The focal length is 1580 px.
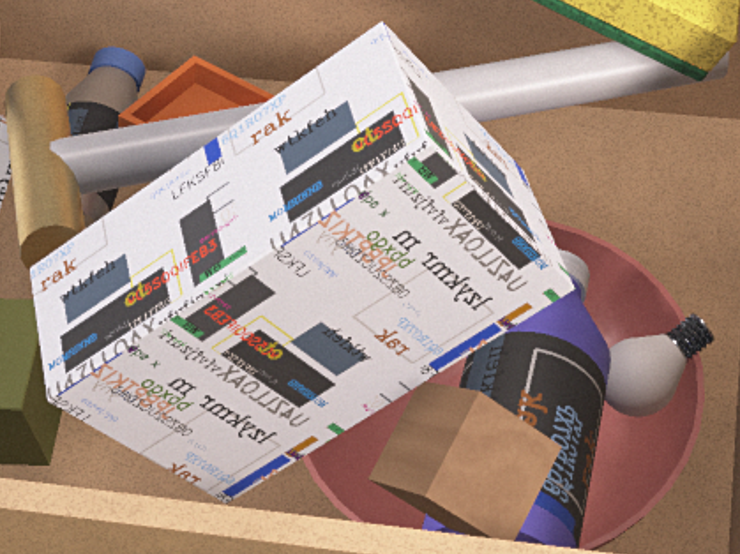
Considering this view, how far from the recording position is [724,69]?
0.708 meters

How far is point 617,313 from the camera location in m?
0.772

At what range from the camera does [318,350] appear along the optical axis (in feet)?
1.879

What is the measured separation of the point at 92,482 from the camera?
0.773 m

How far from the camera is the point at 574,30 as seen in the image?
0.843 meters

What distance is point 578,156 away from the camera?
2.850 ft

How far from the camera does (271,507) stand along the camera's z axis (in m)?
0.757

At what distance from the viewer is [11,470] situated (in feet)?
2.561

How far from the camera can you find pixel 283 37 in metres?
0.888
